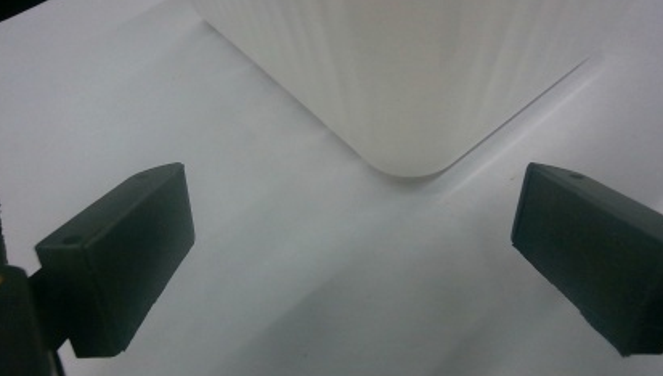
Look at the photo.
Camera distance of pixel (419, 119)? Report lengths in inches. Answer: Approximately 4.1 in
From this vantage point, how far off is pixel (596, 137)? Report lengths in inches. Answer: Approximately 5.6 in
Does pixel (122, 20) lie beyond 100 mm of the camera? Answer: Yep
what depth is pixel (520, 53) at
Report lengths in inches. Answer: Approximately 4.2 in
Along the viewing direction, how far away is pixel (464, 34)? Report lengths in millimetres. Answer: Approximately 83 mm
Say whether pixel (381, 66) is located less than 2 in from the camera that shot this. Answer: Nope
